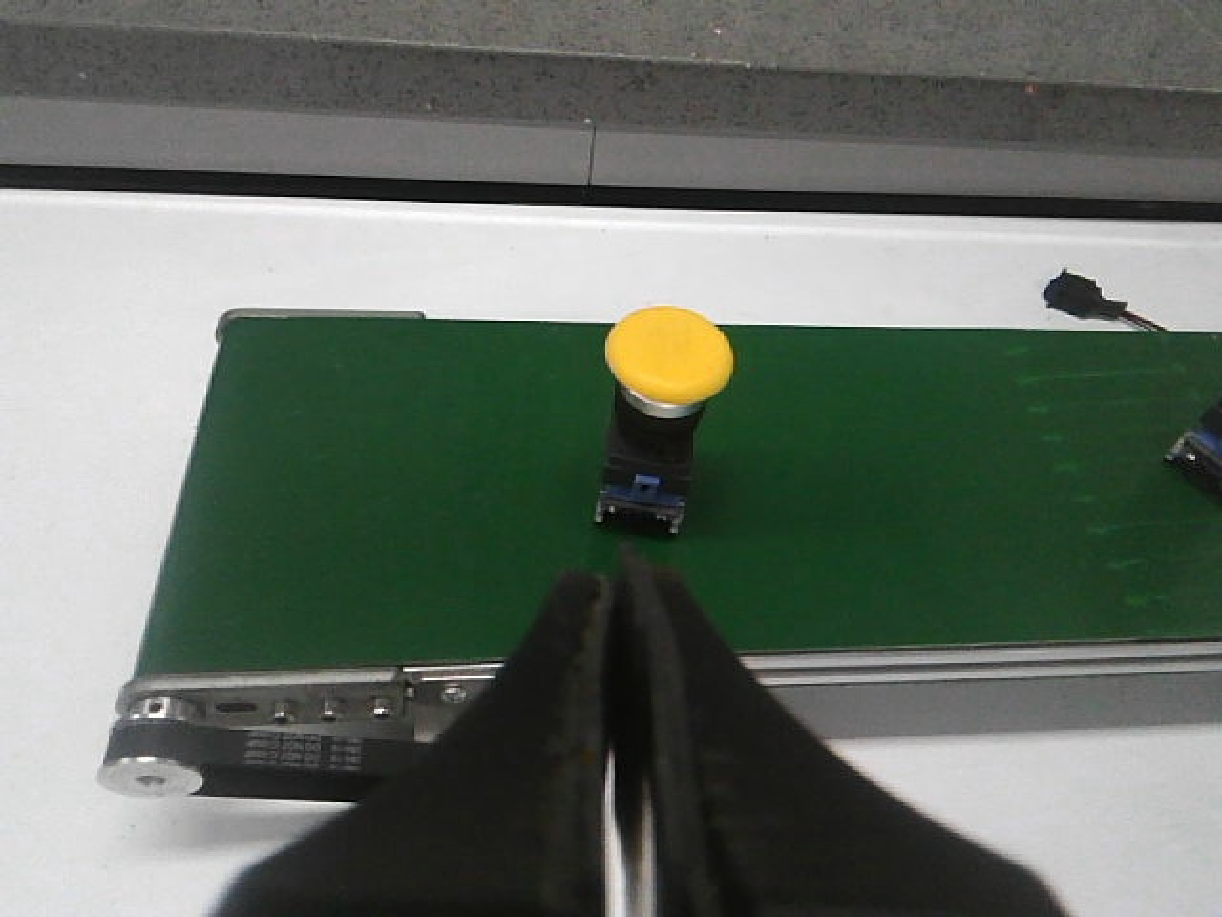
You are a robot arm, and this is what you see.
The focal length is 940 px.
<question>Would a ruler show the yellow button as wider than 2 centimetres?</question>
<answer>yep</answer>
